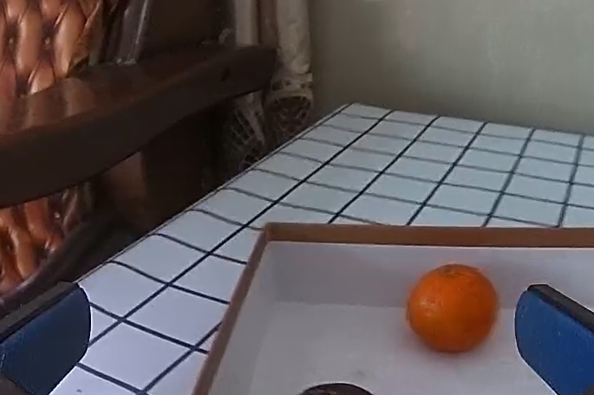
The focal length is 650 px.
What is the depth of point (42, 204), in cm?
58.5
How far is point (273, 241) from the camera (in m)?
0.320
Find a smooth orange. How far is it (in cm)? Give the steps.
Position in the image: (452, 307)
Edge pixels: (421, 339), (485, 275)
Size in the image = sqrt((485 - 421)^2 + (339 - 275)^2) = 91 px
Real size ≈ 4.2 cm
Distance = focal length * real size / size in the image = 650 * 4.2 / 91 = 30.0 cm
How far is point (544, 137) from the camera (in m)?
0.567
